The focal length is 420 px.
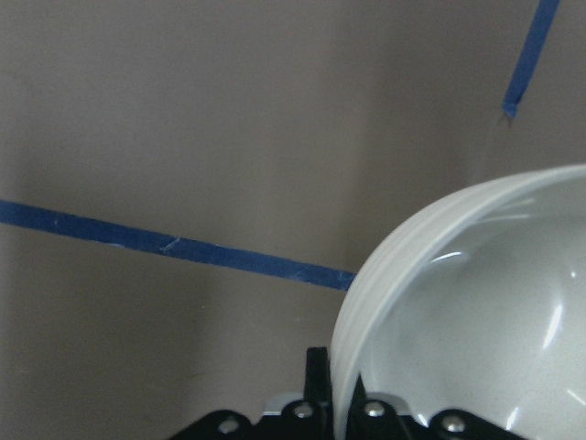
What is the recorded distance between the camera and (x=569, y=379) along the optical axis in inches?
7.40

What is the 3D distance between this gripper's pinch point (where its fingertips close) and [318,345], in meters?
0.048

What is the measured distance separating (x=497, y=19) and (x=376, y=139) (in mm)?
74

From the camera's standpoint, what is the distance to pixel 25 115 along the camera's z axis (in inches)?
6.45

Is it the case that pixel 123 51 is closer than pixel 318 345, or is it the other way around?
pixel 123 51

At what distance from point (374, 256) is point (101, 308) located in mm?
121

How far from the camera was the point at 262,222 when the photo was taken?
0.621 feet

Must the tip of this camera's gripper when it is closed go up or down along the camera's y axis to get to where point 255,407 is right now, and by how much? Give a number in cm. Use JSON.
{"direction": "down", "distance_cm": 3.4}

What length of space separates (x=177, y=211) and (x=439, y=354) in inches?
5.32

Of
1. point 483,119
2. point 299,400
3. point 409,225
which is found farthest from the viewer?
point 483,119

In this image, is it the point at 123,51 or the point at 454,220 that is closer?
the point at 454,220

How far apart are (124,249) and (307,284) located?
8.2 centimetres

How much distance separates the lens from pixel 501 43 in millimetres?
189

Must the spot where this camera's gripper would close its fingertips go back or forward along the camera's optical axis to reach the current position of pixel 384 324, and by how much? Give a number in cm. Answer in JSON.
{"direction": "forward", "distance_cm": 2.7}

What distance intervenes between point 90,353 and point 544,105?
9.35 inches

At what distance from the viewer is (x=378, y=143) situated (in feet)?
0.622

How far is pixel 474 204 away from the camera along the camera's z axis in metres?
0.132

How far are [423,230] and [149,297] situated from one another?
12.2cm

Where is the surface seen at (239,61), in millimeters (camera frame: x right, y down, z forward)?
(-23, -65, 172)

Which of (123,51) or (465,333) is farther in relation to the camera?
(465,333)

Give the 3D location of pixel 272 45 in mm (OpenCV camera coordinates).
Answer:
(-9, -72, 173)

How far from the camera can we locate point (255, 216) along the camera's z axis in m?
0.188

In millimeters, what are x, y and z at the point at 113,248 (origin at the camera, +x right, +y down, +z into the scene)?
(-78, 12, 181)

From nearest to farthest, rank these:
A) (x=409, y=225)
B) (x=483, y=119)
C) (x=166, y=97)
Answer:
(x=409, y=225) → (x=166, y=97) → (x=483, y=119)

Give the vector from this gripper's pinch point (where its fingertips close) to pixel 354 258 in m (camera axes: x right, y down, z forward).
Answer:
(0.016, -0.040, 0.040)

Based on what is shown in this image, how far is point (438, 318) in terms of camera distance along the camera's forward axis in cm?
19.6

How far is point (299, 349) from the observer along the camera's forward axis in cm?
20.7
